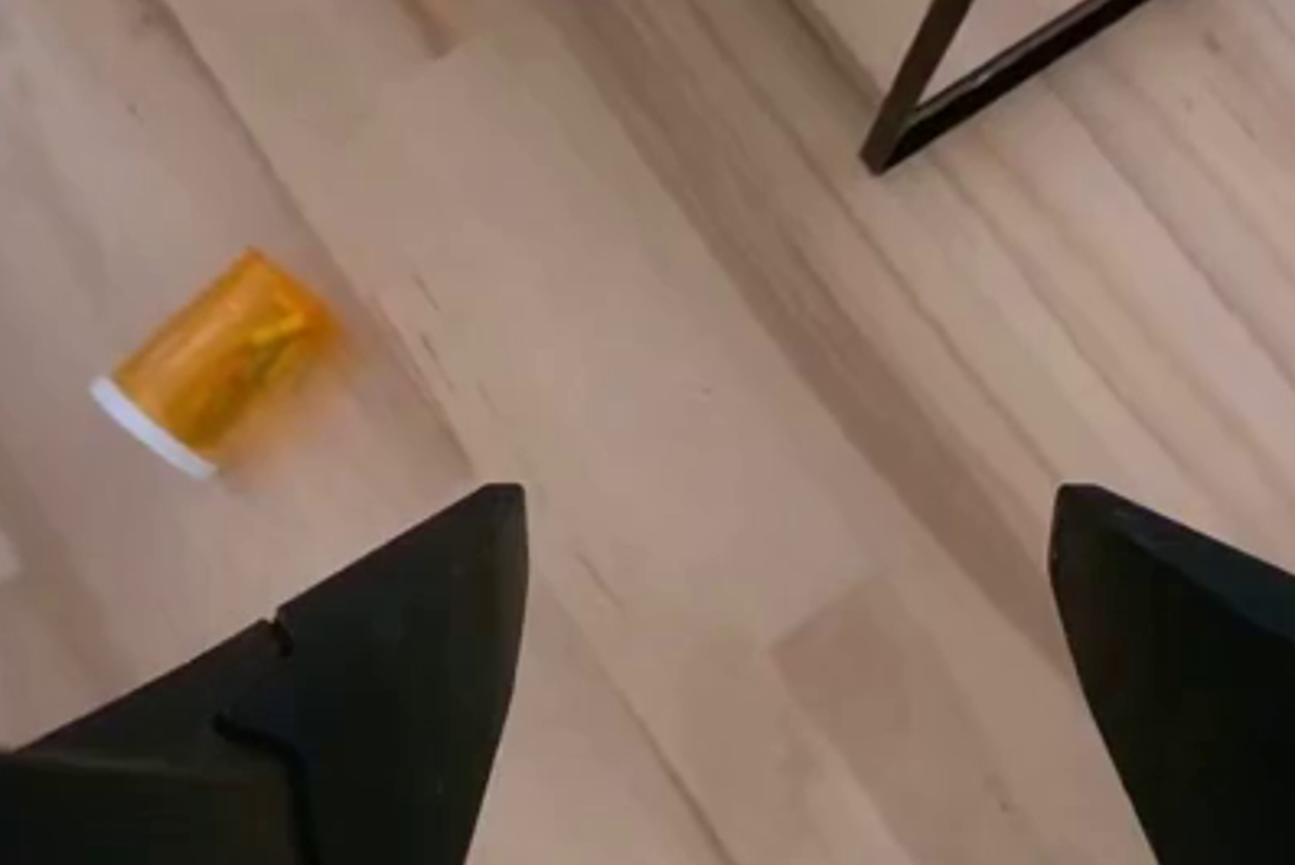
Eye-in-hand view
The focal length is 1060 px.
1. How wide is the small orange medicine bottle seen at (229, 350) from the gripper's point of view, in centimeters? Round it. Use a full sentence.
The estimated width of the small orange medicine bottle seen at (229, 350) is 4 centimeters.
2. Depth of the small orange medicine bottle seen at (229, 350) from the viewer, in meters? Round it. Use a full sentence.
The range from the camera to the small orange medicine bottle seen at (229, 350) is 0.33 meters.
